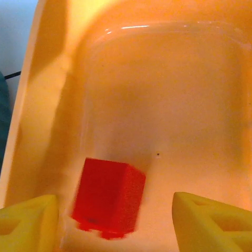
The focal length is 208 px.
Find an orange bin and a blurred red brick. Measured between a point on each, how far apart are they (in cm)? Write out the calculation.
Orange bin: at (167, 105), depth ≈ 16.2 cm
Blurred red brick: at (108, 197), depth ≈ 12.0 cm
Difference across the image ≈ 7.4 cm
Depth difference = 16.2 − 12.0 = 4.2 cm
Straight-line distance = √(difference across the image² + depth difference²) = √(7.4² + 4.2²) = 8.5 cm
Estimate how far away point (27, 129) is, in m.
0.120
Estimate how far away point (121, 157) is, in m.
0.161
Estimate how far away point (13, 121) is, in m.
0.114
